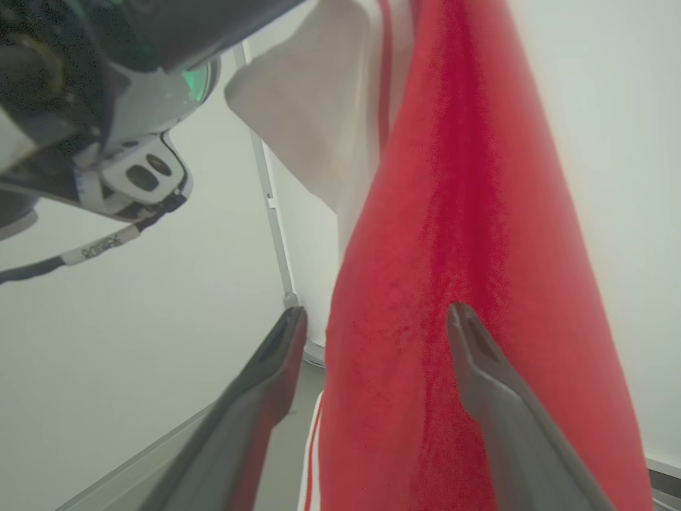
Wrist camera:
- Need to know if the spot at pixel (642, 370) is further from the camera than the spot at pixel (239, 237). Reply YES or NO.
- NO
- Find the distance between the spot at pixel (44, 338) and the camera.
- Looks like 24 inches.
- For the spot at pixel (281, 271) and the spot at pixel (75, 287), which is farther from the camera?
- I'd go with the spot at pixel (281, 271).
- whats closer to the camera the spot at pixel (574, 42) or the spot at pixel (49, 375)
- The spot at pixel (574, 42) is closer.
